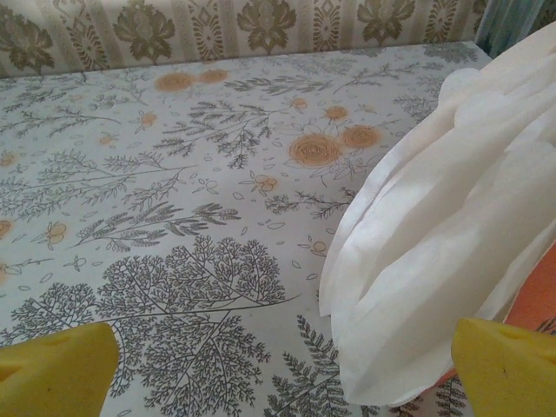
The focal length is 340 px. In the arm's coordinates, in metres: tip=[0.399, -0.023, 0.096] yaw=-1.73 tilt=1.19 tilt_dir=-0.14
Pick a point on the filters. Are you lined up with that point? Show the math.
Filters: at (452, 234)
Where the gripper would land if it went straight down: (292, 410)
Gap right in the image: about 0.057 m
Gap up in the image: about 0.032 m
Image right, in the arm's axes = (cos(yaw), sin(yaw)) = (cos(-1.73), sin(-1.73)) = (-0.159, -0.987)
Image up, in the arm's axes = (-sin(yaw), cos(yaw)) = (0.987, -0.159)
Move = gap right * image right + gap up * image up = 0.057 * (-0.159, -0.987) + 0.032 * (0.987, -0.159) = (0.023, -0.061) m
Goal = tip + move = (0.399, -0.023) + (0.023, -0.061) = (0.422, -0.084) m
Distance to move = sqrt(0.023^2 + (-0.061)^2) = 0.065 m
Lined up (within 0.02 m)? 0.065 >= 0.02, so no
